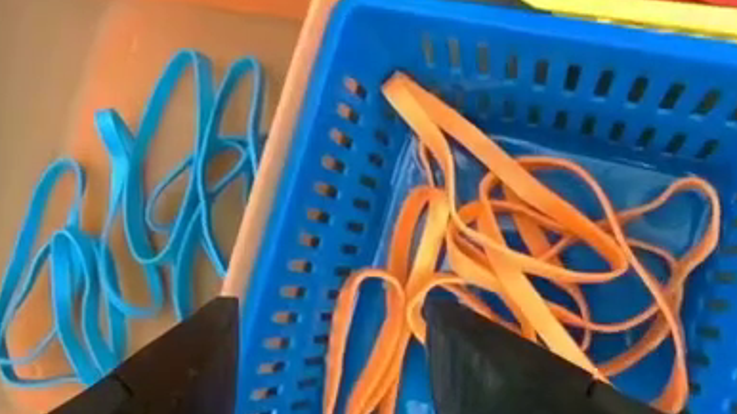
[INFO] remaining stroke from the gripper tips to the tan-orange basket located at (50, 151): 13.9 cm.
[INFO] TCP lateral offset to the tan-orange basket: Left 10.2 cm.
